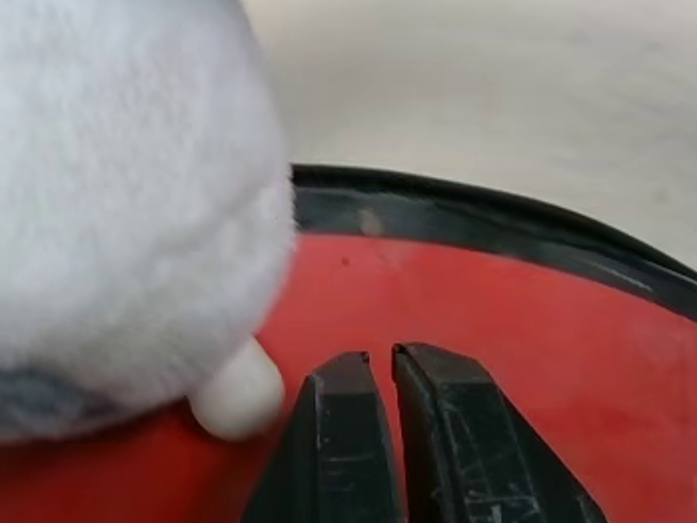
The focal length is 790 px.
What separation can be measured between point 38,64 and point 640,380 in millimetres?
93

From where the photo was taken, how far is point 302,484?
7.1 centimetres

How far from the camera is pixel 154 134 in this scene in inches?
3.28

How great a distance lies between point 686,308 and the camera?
131mm

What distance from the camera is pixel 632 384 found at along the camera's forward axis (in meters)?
0.12

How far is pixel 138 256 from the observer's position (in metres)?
0.09

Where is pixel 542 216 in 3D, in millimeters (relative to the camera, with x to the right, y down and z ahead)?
(38, -9, 158)

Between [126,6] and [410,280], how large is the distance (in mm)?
74

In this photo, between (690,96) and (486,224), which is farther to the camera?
(690,96)

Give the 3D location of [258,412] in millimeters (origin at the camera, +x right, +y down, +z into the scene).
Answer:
(-13, 22, 112)

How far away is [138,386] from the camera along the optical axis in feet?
0.31

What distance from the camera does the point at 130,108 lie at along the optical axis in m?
0.08

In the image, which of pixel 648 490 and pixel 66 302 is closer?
pixel 66 302

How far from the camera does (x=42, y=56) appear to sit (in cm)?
7.6

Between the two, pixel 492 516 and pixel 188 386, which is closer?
pixel 492 516

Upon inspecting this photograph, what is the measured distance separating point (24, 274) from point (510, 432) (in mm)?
51

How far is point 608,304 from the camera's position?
132 mm

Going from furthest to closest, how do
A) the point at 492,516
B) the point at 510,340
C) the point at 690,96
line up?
the point at 690,96
the point at 510,340
the point at 492,516

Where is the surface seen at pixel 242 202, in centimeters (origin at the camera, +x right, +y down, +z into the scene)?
(-1.2, -0.7, 9.3)

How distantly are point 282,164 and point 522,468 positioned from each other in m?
0.05

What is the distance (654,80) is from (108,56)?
0.609ft

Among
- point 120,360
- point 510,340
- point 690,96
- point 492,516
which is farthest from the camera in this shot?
point 690,96

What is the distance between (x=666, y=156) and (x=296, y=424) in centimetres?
15.2
